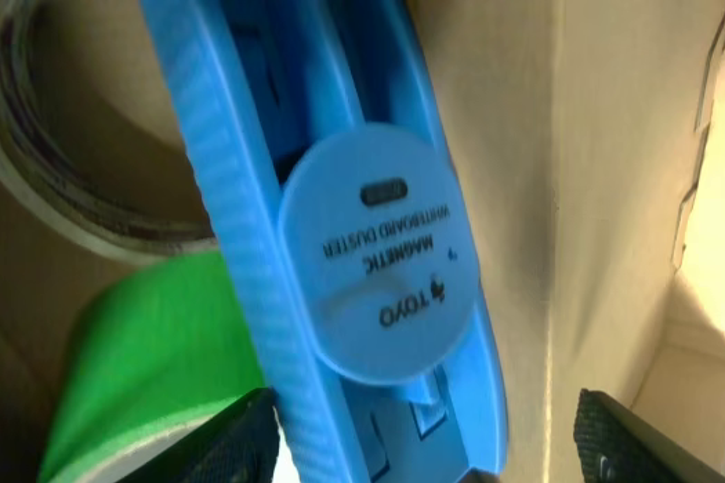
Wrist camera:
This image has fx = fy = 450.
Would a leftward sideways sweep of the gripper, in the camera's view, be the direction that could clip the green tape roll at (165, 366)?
yes

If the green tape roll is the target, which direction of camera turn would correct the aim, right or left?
left

